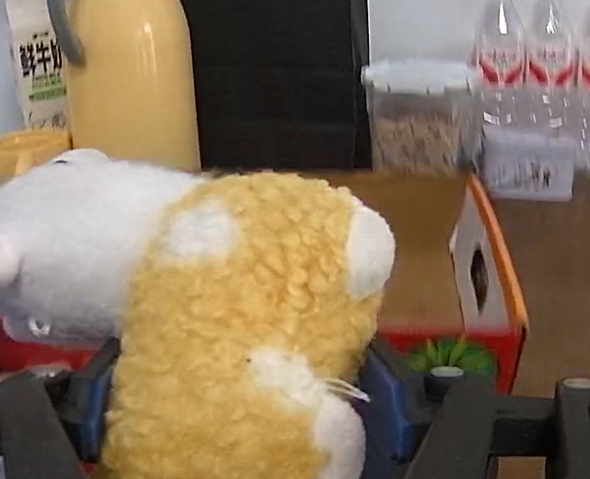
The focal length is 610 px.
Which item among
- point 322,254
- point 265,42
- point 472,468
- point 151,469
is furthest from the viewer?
point 265,42

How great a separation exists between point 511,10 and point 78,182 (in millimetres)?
660

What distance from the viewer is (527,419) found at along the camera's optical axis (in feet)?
0.299

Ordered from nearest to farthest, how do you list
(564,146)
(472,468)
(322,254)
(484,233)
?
(472,468)
(322,254)
(484,233)
(564,146)

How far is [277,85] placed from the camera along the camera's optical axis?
684 mm

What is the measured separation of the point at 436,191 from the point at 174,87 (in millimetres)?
290

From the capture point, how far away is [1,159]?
58.0cm

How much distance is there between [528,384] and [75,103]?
0.505 meters

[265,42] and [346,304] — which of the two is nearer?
[346,304]

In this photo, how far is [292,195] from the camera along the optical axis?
128 mm

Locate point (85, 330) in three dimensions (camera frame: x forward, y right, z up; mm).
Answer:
(139, -50, -22)

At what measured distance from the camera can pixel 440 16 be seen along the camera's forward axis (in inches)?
27.89

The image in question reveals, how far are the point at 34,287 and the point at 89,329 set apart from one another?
0.054ft

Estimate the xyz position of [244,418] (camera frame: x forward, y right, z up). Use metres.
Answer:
(0.099, -0.008, -0.030)

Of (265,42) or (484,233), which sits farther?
(265,42)

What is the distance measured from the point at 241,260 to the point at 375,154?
576 mm

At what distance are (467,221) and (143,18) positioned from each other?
36.3cm

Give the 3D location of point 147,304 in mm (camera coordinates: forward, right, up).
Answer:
(115, -28, -13)

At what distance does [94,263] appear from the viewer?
131 mm

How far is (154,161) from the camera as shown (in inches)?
24.37

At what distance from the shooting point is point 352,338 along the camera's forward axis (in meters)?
0.120

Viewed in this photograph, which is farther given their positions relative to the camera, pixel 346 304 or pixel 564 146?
pixel 564 146

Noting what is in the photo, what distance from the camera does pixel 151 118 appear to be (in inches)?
23.67
